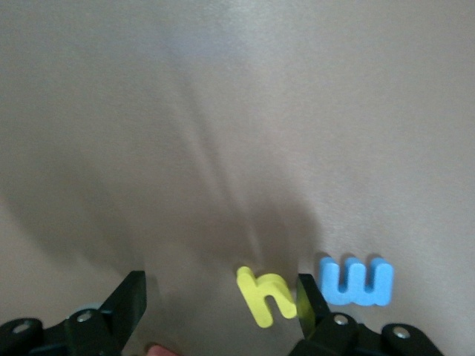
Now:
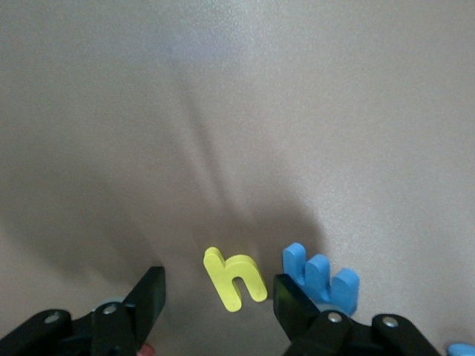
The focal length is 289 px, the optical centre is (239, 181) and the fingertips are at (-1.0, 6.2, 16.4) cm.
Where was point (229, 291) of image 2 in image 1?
[261, 308]
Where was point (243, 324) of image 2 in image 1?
[273, 339]
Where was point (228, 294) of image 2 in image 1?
[260, 311]
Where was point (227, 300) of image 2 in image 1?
[259, 317]
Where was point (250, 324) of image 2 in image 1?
[279, 339]
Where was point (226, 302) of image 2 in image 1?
[258, 318]
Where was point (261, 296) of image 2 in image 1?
[291, 313]
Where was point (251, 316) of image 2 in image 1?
[281, 331]
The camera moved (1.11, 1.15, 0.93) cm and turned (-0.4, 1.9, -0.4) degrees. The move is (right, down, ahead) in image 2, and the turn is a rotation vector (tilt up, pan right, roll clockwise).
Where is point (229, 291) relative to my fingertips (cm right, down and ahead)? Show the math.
Same point in image 1: (261, 308)
Lens distortion: small
Corrected for the turn = (261, 308) rotated by (0.4, -1.9, 0.4) degrees = (250, 305)
Parallax in x = 250 - 229 = 21 px
Pixels from centre = 250 - 239 = 11 px
Depth = (focal length · move right - pixels from centre · move ahead) / parallax = (289 · 1.11 - 11 · 0.93) / 21 = (320.79 - 10.23) / 21 = 310.56 / 21 = 14.8 cm
Right of the camera = (x - centre x) · depth / focal length = (229 - 239) · 14.8 / 289 = -0.5 cm
Down from the camera = (y - centre y) · depth / focal length = (291 - 181) · 14.8 / 289 = 5.6 cm
Offset = (right, down, depth) - fingertips = (-0.5, 5.6, 14.8) - (-1.0, 6.2, 16.4) = (0.5, -0.6, -1.6) cm
Is that point where the fingertips would close? yes
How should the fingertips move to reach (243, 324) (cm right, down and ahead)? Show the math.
Same point in image 1: (273, 339)
Lens distortion: small
Corrected for the turn = (273, 339) rotated by (0.4, -1.9, 0.4) degrees = (262, 336)
Parallax in x = 262 - 243 = 19 px
Pixels from centre = 262 - 239 = 23 px
Depth = (focal length · move right - pixels from centre · move ahead) / parallax = (289 · 1.11 - 23 · 0.93) / 19 = (320.79 - 21.39) / 19 = 299.4 / 19 = 15.8 cm
Right of the camera = (x - centre x) · depth / focal length = (243 - 239) · 15.8 / 289 = 0.2 cm
Down from the camera = (y - centre y) · depth / focal length = (324 - 181) · 15.8 / 289 = 7.8 cm
Offset = (right, down, depth) - fingertips = (0.2, 7.8, 15.8) - (-1.0, 6.2, 16.4) = (1.2, 1.6, -0.6) cm
Is that point where the fingertips would close? maybe
